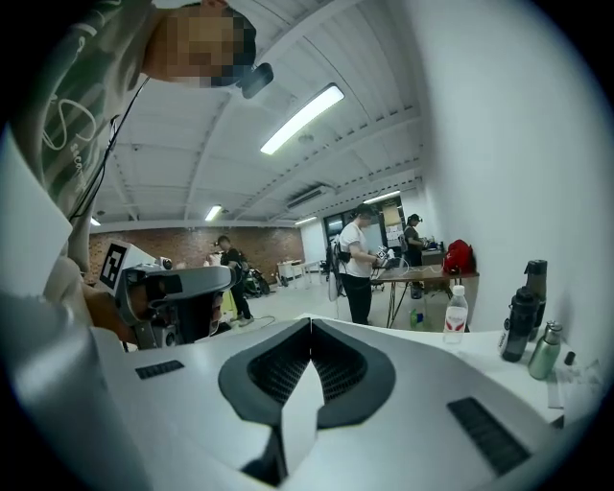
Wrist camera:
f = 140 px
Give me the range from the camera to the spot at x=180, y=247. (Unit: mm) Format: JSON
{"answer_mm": 3513}
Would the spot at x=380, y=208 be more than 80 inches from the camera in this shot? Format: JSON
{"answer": true}
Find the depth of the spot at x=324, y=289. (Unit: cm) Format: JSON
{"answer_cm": 411.2}
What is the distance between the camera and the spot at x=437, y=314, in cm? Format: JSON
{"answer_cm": 152.0}
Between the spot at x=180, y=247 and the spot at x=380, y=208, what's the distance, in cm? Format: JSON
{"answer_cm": 658.2}
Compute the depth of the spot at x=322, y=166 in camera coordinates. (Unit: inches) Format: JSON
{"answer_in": 114.6}
